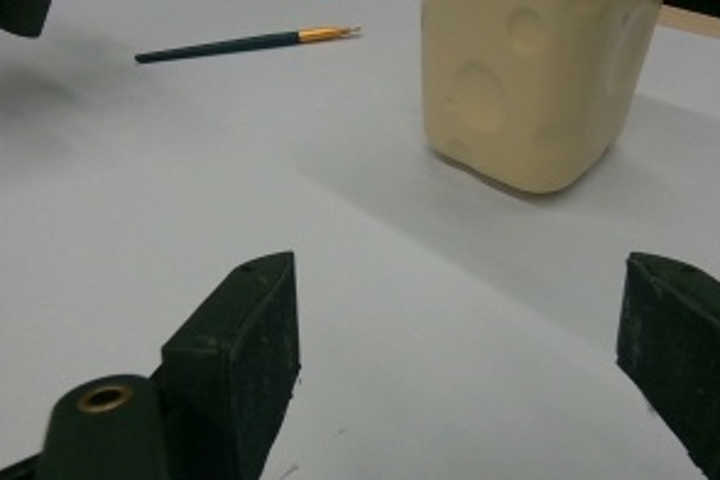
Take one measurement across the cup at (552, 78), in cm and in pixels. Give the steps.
Real span ≈ 9.6 cm
Edge pixels: (422, 78), (637, 78)
Span in the image = 637 - 422 = 215 px
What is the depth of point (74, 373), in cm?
18.4
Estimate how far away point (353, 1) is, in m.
0.42
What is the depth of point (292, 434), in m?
0.17
